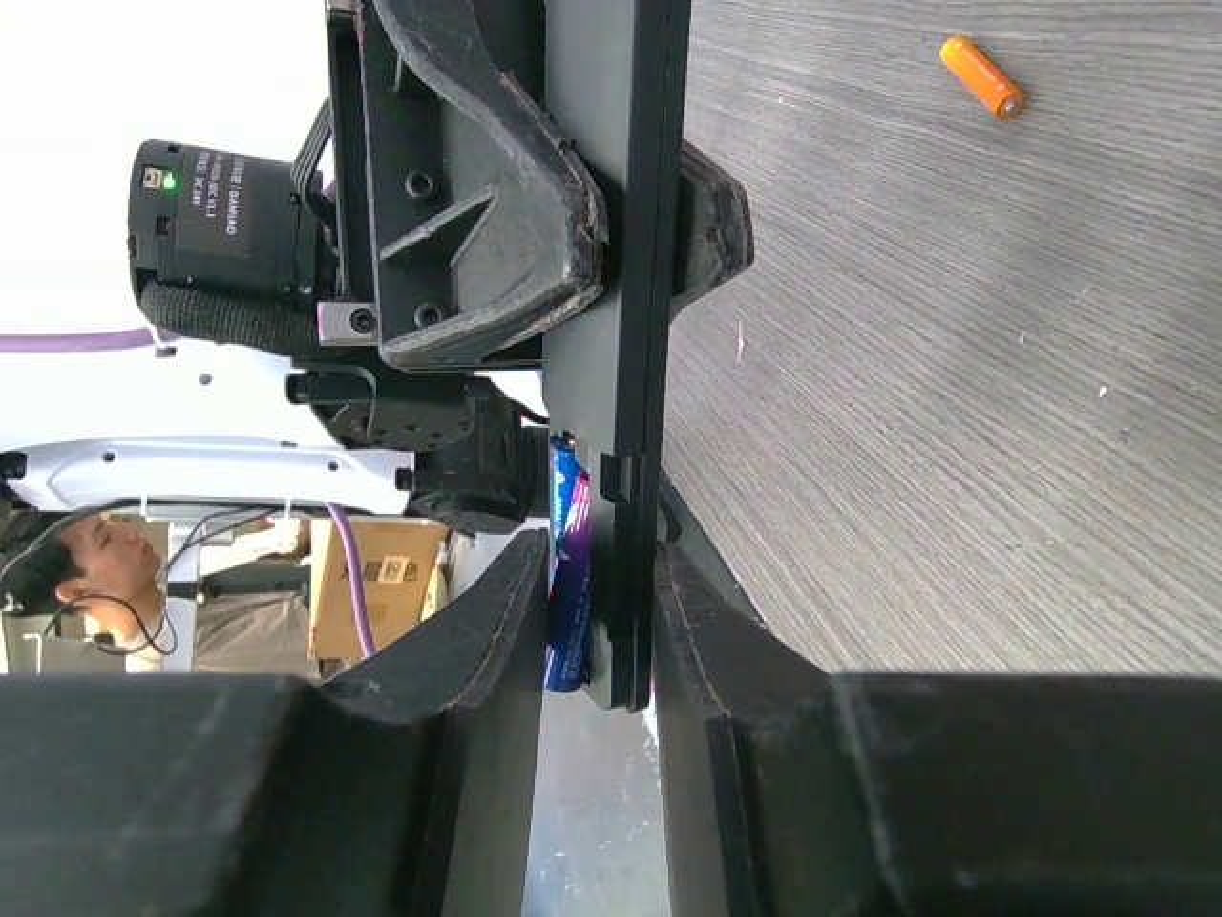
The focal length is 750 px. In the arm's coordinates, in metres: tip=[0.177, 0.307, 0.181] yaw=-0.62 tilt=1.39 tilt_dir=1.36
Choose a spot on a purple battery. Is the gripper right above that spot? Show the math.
Purple battery: pixel (569, 587)
Where the gripper would land: (1113, 582)
Error right in the picture ~ 0.008 m (measured in the arm's xy plane; from this camera angle, the point appears left of the landing spot)
Error up in the picture ~ -0.008 m
Picture right, in the arm's axes = (cos(yaw), sin(yaw)) = (cos(-0.62), sin(-0.62)) = (0.814, -0.581)
Picture up, in the arm's axes = (-sin(yaw), cos(yaw)) = (0.581, 0.814)
Move = error right * picture right + error up * picture up = 0.008 * (0.814, -0.581) + (-0.008) * (0.581, 0.814) = (0.002, -0.011) m
Target = tip + move = (0.177, 0.307) + (0.002, -0.011) = (0.179, 0.296) m
Distance to move = sqrt(0.002**2 + (-0.011)**2) = 0.011 m
Lined up (within 0.02 m)? 0.011 < 0.02, so yes
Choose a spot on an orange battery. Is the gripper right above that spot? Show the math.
Orange battery: pixel (965, 62)
Where the gripper would land: (1113, 582)
Error right in the picture ~ -0.013 m
Error up in the picture ~ 0.186 m
Picture right, in the arm's axes = (cos(yaw), sin(yaw)) = (cos(-0.62), sin(-0.62)) = (0.814, -0.581)
Picture up, in the arm's axes = (-sin(yaw), cos(yaw)) = (0.581, 0.814)
Move = error right * picture right + error up * picture up = -0.013 * (0.814, -0.581) + 0.186 * (0.581, 0.814) = (0.097, 0.159) m
Target = tip + move = (0.177, 0.307) + (0.097, 0.159) = (0.274, 0.466) m
Distance to move = sqrt(0.097**2 + 0.159**2) = 0.186 m
Lined up (within 0.02 m)? 0.186 >= 0.02, so no
